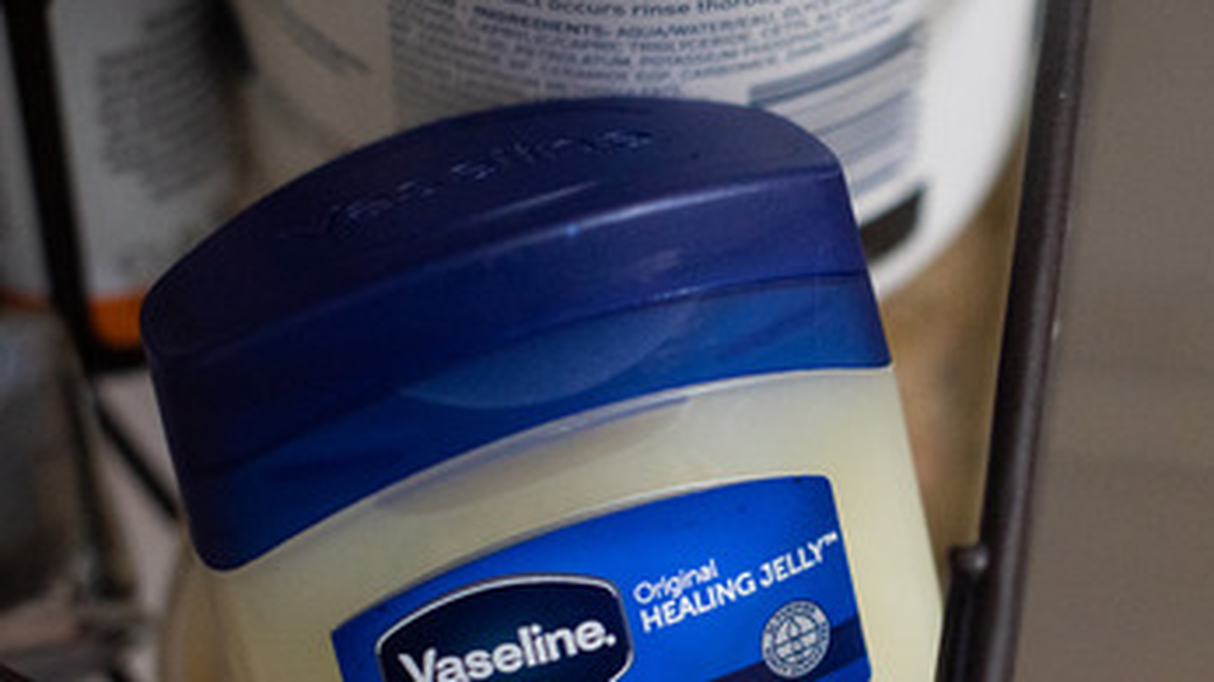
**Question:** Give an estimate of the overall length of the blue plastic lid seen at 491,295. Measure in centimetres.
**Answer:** 6.1 cm

